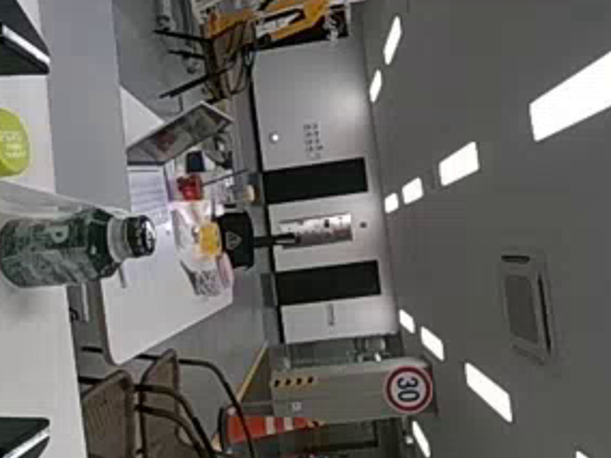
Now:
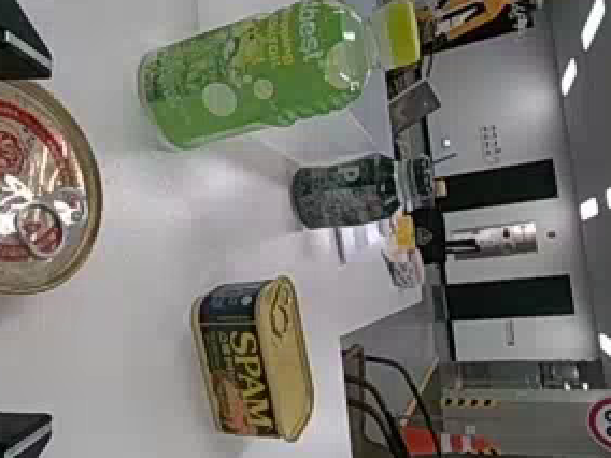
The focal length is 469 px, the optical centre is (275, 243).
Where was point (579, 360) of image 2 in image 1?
[385, 333]
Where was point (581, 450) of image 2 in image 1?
[384, 412]
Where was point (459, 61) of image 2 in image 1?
[281, 62]
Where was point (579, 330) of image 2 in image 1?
[385, 307]
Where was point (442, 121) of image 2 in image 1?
[270, 116]
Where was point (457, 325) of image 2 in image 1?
[285, 310]
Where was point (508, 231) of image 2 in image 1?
[328, 221]
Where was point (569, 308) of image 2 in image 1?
[376, 289]
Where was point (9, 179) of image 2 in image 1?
out of view
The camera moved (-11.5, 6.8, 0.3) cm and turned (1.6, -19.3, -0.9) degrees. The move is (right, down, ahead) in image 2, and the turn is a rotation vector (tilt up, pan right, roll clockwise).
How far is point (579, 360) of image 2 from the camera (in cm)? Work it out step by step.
Same point in image 1: (385, 333)
Lens distortion: small
Corrected for the turn = (385, 333) rotated by (-1.6, 19.3, 0.9) degrees = (573, 365)
Shift in x = 573 - 579 = -6 px, too small to triangulate
Estimated depth ≈ 596.1 cm
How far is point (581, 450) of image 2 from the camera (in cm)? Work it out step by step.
Same point in image 1: (384, 412)
Lens distortion: small
Corrected for the turn = (384, 412) rotated by (-1.6, 19.3, 0.9) degrees = (572, 458)
Shift in x = 572 - 581 = -9 px, too small to triangulate
Estimated depth ≈ 392.5 cm
